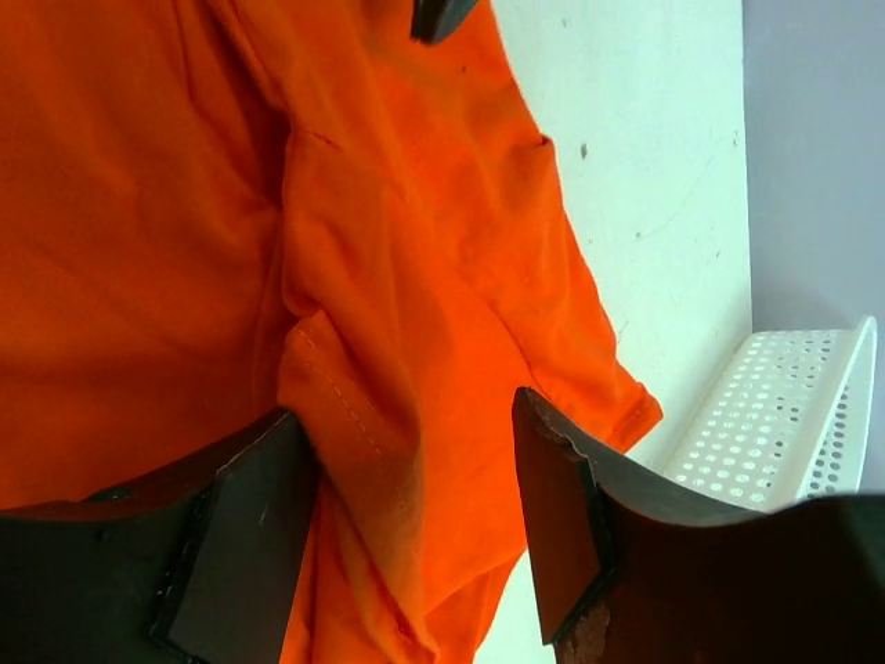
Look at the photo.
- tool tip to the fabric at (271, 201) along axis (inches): 1.2
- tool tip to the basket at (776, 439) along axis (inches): 3.6
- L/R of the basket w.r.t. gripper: right
